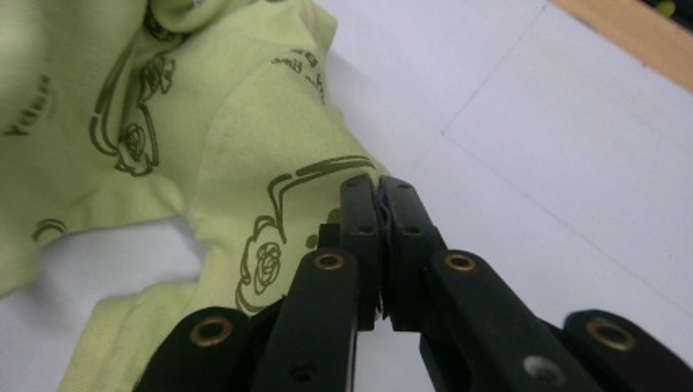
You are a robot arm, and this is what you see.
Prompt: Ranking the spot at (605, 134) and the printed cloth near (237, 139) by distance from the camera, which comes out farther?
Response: The more distant is the spot at (605, 134).

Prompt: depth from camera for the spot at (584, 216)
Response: 0.198 m.

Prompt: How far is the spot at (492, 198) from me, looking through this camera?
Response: 0.193 m or so.

